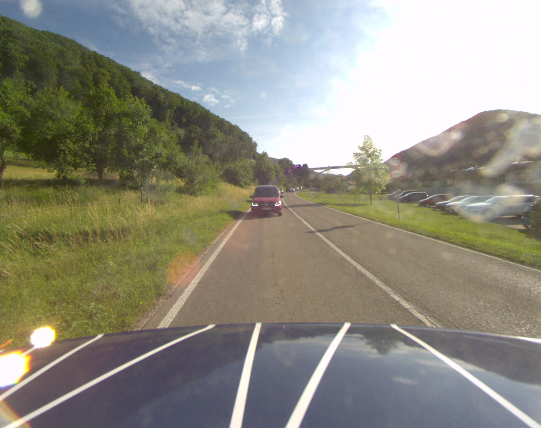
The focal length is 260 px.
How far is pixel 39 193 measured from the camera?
14.4 metres

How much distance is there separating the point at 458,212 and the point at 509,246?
17.2 m

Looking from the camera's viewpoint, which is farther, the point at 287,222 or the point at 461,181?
the point at 461,181

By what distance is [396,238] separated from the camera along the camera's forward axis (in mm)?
8829

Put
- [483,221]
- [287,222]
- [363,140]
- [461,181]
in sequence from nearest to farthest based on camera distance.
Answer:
[287,222] < [483,221] < [363,140] < [461,181]

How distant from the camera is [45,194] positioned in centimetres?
1454

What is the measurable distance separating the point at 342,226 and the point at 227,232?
16.0ft

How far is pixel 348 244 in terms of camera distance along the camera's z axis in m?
7.97

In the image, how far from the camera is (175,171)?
24761 millimetres

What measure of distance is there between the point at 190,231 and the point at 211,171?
62.6ft

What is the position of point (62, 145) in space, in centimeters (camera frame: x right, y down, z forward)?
(-1291, -422, 1542)

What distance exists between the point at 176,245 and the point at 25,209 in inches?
346

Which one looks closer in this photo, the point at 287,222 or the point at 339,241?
the point at 339,241

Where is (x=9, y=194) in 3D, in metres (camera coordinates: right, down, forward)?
(-13.45, -0.97, 12.86)

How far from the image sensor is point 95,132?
16.3 metres

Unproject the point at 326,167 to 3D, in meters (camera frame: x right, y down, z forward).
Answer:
(12.59, -10.69, 59.70)

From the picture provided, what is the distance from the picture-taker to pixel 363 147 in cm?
2957

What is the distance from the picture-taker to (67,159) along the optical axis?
49.3ft

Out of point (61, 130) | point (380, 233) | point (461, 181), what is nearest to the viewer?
point (380, 233)

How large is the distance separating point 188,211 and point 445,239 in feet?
37.6

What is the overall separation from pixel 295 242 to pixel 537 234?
13220 millimetres

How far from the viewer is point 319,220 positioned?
13.7 metres
